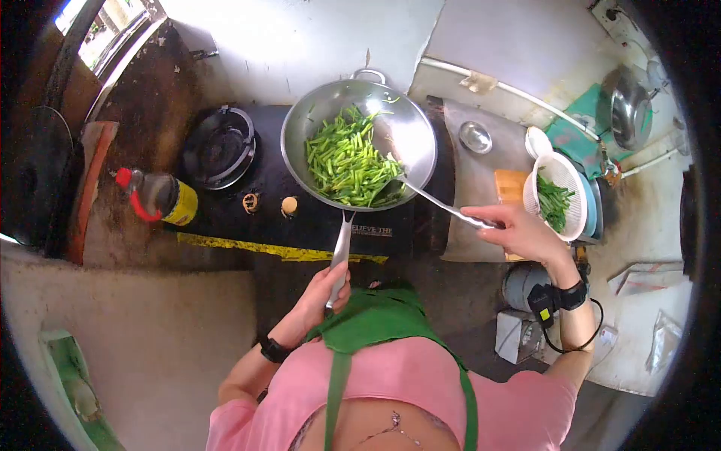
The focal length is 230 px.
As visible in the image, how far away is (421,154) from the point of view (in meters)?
0.505

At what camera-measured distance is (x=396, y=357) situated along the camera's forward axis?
21.3cm

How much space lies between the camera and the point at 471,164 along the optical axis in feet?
1.861

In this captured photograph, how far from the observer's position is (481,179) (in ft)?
1.830

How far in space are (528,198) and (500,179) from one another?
0.343 feet

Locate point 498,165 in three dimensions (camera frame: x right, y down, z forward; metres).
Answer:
(0.453, -0.173, 0.562)

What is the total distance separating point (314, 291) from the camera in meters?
0.360

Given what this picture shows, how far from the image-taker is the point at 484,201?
0.553m

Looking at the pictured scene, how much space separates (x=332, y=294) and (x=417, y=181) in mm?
307

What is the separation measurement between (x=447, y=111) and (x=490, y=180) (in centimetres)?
25.6

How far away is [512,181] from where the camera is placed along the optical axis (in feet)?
1.861

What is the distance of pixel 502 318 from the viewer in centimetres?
117.0

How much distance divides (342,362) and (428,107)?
0.719m

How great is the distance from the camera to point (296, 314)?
0.348 metres

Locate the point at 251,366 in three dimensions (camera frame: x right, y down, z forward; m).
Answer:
(-0.154, 0.235, 0.304)

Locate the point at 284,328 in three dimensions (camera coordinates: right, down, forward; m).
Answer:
(-0.101, 0.171, 0.342)
